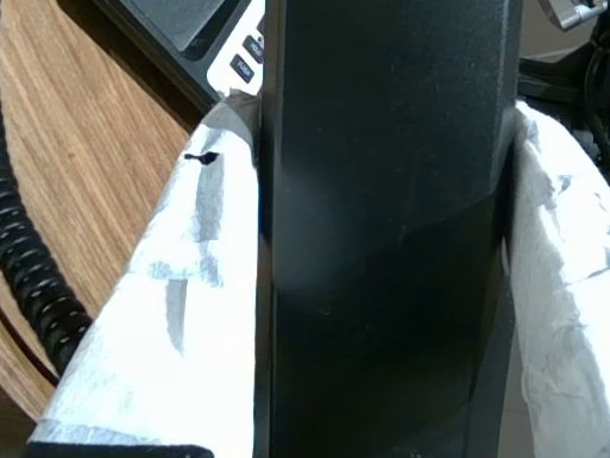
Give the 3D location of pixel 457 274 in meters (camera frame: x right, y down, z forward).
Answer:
(0.019, 0.005, 0.097)

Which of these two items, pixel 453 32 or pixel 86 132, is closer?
pixel 453 32

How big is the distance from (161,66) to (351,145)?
10.94 inches

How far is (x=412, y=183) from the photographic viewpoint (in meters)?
0.095

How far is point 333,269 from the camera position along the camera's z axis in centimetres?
9.8

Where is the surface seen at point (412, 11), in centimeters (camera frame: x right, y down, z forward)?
(1.3, -2.6, 9.0)

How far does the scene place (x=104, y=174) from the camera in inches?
13.97

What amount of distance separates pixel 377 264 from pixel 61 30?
28.0 cm

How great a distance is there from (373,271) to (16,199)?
0.234m

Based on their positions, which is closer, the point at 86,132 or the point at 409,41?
the point at 409,41

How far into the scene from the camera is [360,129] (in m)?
0.094

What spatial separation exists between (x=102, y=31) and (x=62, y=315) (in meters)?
0.136

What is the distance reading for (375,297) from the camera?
0.099 meters

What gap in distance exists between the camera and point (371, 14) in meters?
0.090

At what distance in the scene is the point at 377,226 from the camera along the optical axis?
9.6 cm

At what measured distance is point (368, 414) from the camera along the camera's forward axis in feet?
0.336

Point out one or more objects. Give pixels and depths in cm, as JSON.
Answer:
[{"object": "phone handset", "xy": [392, 20], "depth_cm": 9.0}]
